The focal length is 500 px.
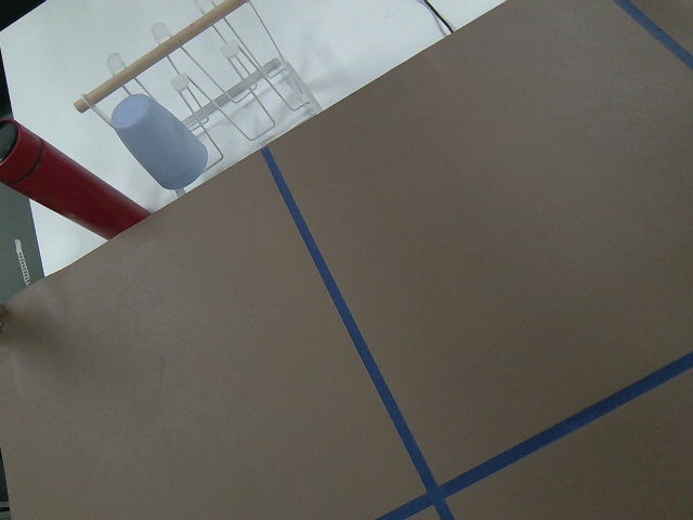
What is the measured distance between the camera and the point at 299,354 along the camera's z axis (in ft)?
1.61

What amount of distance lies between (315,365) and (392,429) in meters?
0.09

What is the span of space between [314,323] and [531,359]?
7.96 inches

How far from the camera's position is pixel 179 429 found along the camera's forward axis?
50.0 centimetres

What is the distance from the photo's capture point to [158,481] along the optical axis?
19.20 inches

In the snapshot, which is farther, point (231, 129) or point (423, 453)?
point (231, 129)

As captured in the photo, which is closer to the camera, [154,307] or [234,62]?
[154,307]

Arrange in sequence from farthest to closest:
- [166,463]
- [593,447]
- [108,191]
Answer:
[108,191] > [166,463] > [593,447]

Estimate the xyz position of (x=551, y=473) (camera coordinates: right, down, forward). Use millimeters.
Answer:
(162, 167, 398)

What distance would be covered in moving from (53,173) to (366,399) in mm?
431

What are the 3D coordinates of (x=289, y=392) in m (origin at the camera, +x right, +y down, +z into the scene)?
(-0.055, 0.124, 0.481)

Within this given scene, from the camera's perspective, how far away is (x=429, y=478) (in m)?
0.42

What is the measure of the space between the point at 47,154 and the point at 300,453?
426 millimetres

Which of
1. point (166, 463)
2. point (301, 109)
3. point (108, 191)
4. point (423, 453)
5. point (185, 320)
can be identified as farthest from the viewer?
point (301, 109)

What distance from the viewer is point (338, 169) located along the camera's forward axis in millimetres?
548

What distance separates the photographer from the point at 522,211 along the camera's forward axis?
0.47m

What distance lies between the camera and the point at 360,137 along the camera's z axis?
55.3 centimetres

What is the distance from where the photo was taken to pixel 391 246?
501 millimetres

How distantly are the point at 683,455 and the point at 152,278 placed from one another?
526 millimetres

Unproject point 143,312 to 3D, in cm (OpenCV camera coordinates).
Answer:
(-22.5, 5.5, 55.7)

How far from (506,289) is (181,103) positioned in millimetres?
566

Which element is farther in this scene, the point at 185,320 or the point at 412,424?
the point at 185,320

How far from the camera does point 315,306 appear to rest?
50.3cm
